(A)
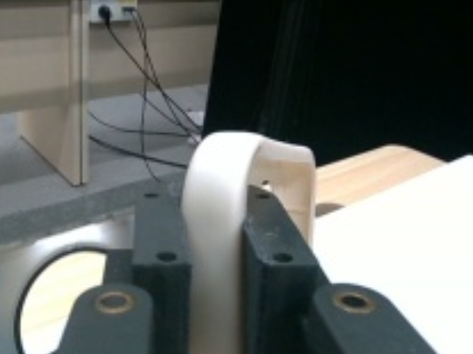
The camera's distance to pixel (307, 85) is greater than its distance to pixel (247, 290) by 143 centimetres.
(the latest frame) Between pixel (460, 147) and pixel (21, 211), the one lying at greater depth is pixel (21, 211).
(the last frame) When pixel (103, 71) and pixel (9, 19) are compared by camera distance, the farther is pixel (103, 71).
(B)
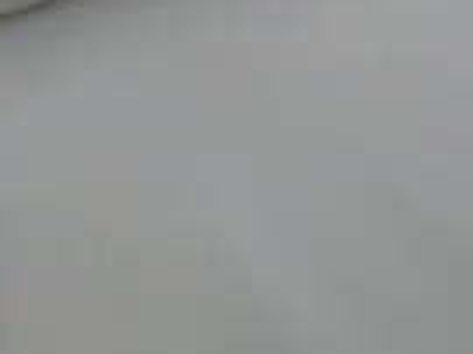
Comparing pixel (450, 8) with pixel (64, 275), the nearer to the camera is pixel (64, 275).
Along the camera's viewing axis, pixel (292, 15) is 31 centimetres out.
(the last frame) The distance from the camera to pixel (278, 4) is 32 centimetres.
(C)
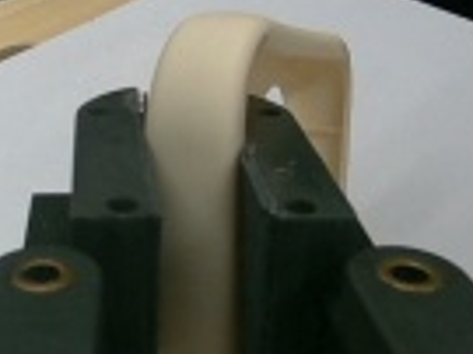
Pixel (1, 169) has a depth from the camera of 39 centimetres.
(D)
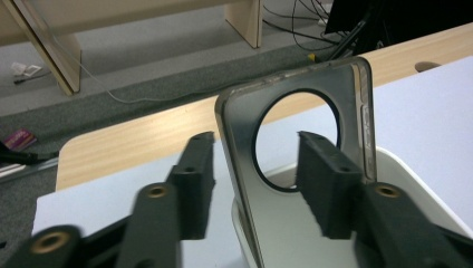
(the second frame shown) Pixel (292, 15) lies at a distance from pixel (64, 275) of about 15 centimetres.
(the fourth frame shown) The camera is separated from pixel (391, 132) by 27 centimetres.
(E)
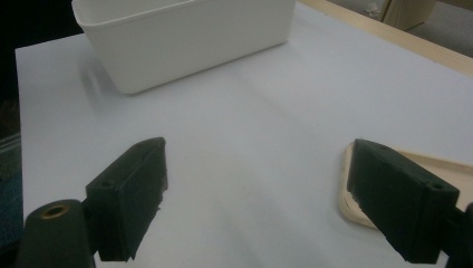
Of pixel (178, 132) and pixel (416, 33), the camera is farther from pixel (416, 33).
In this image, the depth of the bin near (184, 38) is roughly 29 centimetres.
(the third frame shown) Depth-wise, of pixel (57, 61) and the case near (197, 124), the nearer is the case near (197, 124).
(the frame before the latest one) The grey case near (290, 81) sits 11 centimetres from the camera.
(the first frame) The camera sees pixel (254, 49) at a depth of 150 centimetres.
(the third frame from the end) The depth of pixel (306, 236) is 8 centimetres.
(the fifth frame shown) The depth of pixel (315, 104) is 28 centimetres.
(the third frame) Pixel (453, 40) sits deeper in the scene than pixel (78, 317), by 47 centimetres.
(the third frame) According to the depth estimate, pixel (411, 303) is 7 centimetres from the camera.
